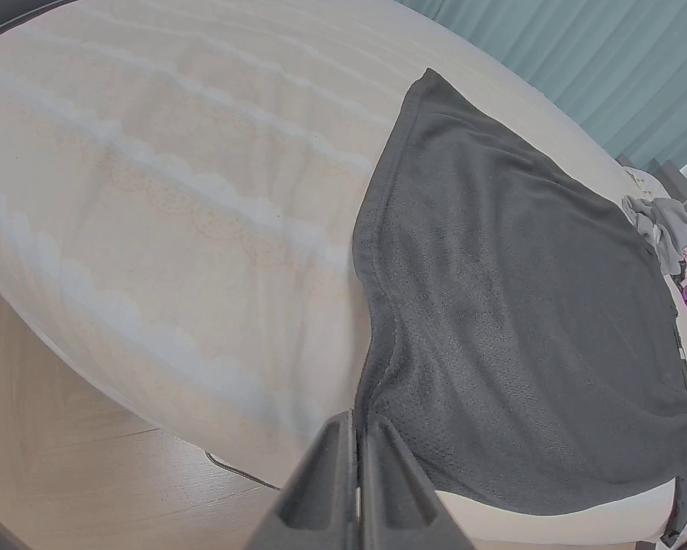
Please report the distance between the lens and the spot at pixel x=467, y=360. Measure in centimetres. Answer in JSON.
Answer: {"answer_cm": 12.8}
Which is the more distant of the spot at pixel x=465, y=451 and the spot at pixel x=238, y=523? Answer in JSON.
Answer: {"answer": "spot at pixel x=238, y=523"}
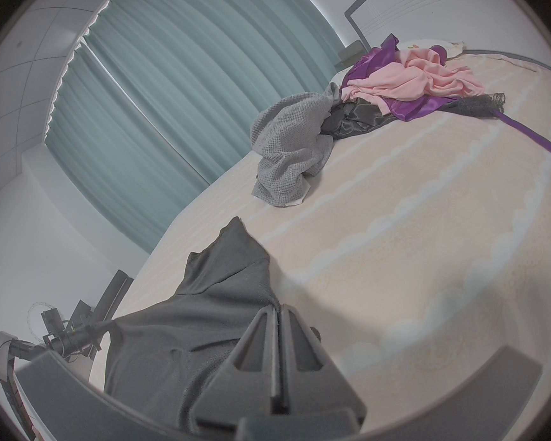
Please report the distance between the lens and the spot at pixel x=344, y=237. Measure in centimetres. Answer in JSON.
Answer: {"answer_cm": 13.7}
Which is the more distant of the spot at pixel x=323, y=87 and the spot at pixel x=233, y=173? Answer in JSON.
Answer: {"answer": "spot at pixel x=323, y=87"}
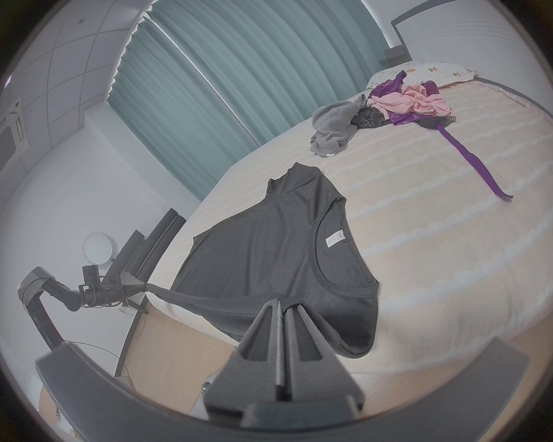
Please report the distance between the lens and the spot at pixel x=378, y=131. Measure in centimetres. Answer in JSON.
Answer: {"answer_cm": 37.2}
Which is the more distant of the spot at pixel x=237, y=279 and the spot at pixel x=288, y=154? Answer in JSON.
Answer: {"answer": "spot at pixel x=288, y=154"}
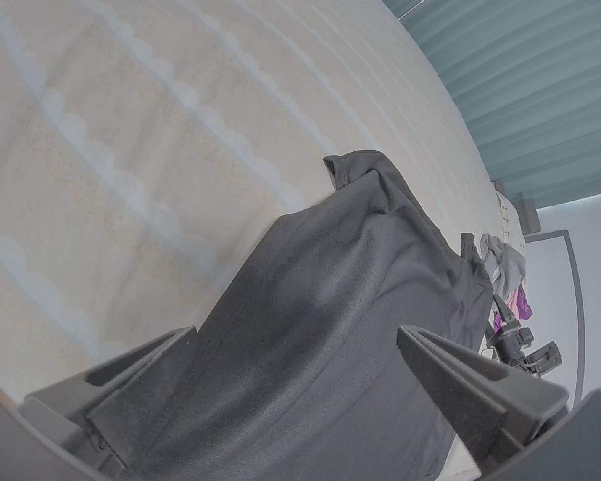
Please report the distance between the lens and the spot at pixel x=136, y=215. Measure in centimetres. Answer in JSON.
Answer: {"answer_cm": 10.7}
